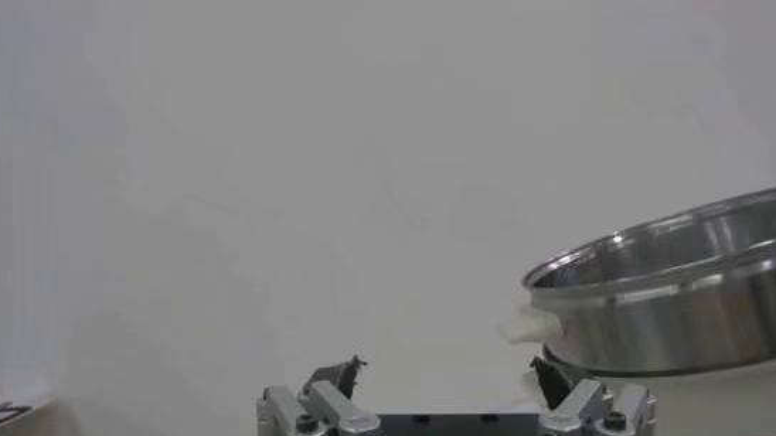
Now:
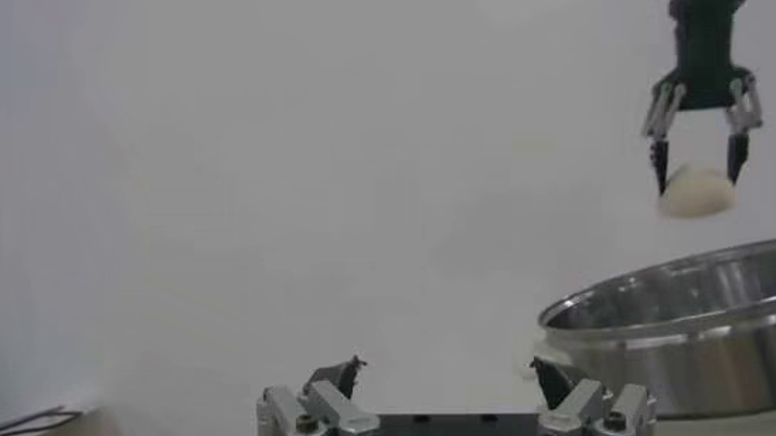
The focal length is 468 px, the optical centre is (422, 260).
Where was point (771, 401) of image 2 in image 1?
[766, 350]
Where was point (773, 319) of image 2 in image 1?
[767, 265]
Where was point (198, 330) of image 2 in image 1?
[160, 313]
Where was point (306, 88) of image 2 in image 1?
[264, 49]
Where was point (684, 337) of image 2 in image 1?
[675, 288]
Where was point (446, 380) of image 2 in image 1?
[426, 354]
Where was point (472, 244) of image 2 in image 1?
[447, 211]
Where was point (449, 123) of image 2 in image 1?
[419, 84]
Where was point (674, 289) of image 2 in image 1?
[662, 246]
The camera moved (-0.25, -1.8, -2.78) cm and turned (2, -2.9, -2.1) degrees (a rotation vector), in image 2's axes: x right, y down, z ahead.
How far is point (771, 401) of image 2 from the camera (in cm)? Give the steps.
In image 1: (766, 350)
Lens distortion: small
Corrected for the turn = (766, 350) rotated by (-2, 2.9, 2.1) degrees = (803, 385)
Parallax in x = 803 - 771 = 32 px
Pixels from centre = 803 - 422 = 381 px
Depth = (focal length * move right - pixels from centre * move ahead) / parallax = (468 * (-0.25) - 381 * (-2.78)) / 32 = (-117 - (-1059.18)) / 32 = 942.18 / 32 = 29.4 cm
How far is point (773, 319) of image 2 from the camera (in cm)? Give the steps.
In image 1: (767, 265)
Lens distortion: small
Corrected for the turn = (767, 265) rotated by (-2, 2.9, 2.1) degrees = (805, 295)
Parallax in x = 805 - 773 = 32 px
Pixels from centre = 805 - 422 = 383 px
Depth = (focal length * move right - pixels from centre * move ahead) / parallax = (468 * (-0.25) - 383 * (-2.78)) / 32 = (-117 - (-1064.74)) / 32 = 947.74 / 32 = 29.6 cm
